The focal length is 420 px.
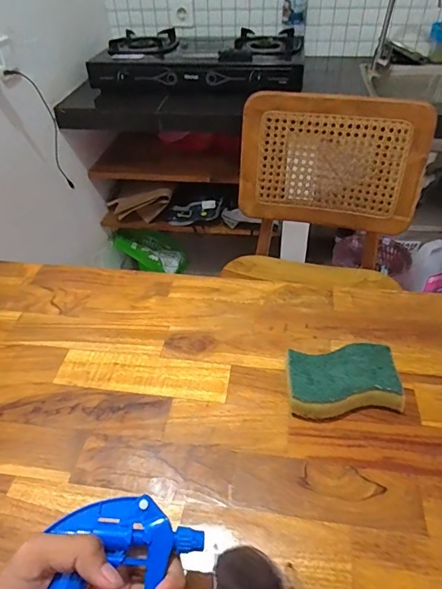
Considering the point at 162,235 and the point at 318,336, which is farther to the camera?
the point at 162,235

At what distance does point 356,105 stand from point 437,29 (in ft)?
3.243

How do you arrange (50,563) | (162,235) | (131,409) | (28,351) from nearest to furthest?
(50,563) → (131,409) → (28,351) → (162,235)

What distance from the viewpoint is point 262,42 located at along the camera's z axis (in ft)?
4.609

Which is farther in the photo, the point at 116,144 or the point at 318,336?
the point at 116,144

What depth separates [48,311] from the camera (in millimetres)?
538

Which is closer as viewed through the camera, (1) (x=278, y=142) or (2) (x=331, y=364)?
(2) (x=331, y=364)

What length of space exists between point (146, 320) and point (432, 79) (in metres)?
1.484

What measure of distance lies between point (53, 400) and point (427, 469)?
1.208ft

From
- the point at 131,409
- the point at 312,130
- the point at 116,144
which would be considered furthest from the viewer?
the point at 116,144

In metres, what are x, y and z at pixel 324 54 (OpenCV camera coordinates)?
(0.398, -0.925, 1.611)

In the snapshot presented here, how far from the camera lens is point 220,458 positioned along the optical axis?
0.388m

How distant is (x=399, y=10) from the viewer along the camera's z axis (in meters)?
1.506

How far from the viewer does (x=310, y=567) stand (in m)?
0.322

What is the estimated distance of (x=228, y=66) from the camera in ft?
4.225

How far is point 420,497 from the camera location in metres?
0.358

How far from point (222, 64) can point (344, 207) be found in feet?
2.300

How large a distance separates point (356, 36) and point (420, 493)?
5.511 feet

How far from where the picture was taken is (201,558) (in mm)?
324

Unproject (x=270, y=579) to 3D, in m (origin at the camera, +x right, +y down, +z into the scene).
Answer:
(0.034, 0.198, 0.290)

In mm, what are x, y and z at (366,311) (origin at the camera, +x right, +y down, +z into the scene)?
(183, 21, 525)

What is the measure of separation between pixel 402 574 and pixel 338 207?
74.6cm

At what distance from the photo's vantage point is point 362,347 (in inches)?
17.51
